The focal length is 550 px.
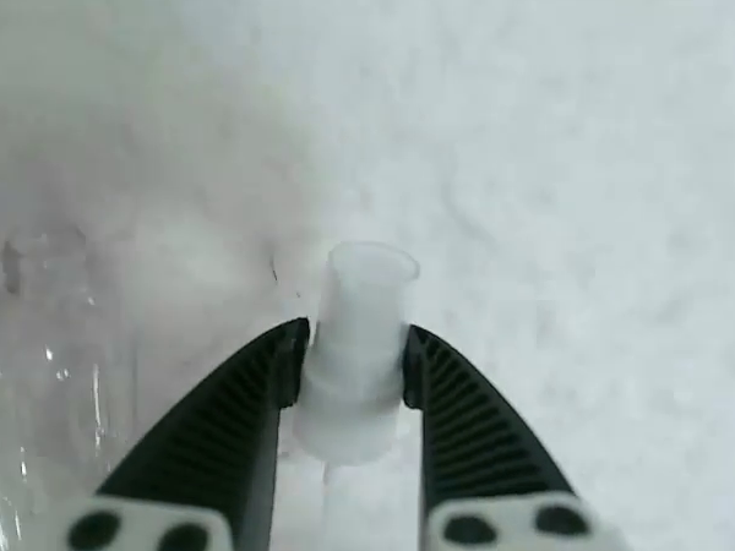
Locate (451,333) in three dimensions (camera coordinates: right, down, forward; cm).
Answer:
(2.5, 1.7, 16.5)

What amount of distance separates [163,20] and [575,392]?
0.508 feet

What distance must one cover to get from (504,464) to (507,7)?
3.71 inches

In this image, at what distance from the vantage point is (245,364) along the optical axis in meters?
0.12

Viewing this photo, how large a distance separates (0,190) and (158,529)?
111 mm

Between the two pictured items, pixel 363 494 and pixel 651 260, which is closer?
pixel 651 260

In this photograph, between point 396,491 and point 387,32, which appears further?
point 396,491

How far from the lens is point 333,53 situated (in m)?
0.13

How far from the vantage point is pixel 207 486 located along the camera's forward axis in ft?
0.28

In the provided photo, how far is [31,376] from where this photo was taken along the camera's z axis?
172mm

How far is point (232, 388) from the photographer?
4.31 inches

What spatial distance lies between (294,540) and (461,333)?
0.12 metres

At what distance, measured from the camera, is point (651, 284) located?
0.15 m

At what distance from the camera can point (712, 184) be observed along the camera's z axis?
0.459 feet

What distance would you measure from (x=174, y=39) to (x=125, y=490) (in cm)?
9.5

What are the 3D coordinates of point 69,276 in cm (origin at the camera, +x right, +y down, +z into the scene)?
(-8.3, 0.0, 15.5)

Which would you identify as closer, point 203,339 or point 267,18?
point 267,18

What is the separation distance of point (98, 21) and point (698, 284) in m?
0.17

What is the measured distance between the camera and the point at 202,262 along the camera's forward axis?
0.15 meters

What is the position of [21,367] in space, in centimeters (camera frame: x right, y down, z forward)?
(-10.6, 2.8, 17.1)

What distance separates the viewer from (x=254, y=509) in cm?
8.6
